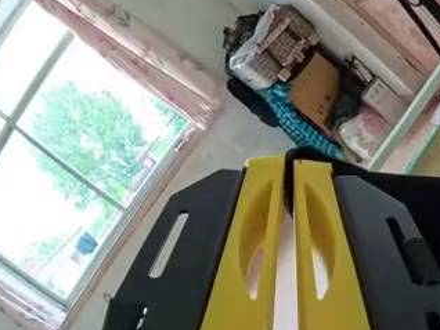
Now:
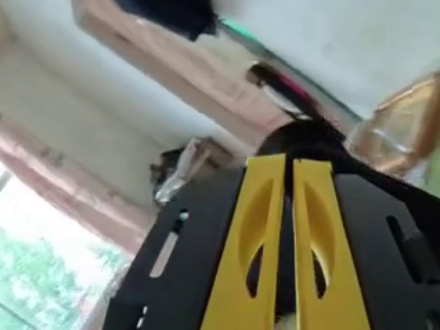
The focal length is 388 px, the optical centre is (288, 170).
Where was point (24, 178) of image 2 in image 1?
[87, 39]
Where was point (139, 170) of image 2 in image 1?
[211, 33]
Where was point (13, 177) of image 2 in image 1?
[76, 38]
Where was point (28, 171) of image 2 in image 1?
[92, 31]
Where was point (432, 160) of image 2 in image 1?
out of view
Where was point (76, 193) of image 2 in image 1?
[143, 55]
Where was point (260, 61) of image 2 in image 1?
out of view
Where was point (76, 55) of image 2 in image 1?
out of view
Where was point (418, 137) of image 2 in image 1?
out of view
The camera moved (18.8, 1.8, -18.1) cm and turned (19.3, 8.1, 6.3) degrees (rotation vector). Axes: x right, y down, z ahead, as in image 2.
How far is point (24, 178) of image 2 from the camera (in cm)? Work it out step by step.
In image 1: (87, 39)
Lens distortion: too large to triangulate
Estimated depth ≈ 375.2 cm
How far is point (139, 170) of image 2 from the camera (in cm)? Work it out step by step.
In image 1: (211, 33)
Lens distortion: too large to triangulate
Estimated depth ≈ 415.0 cm
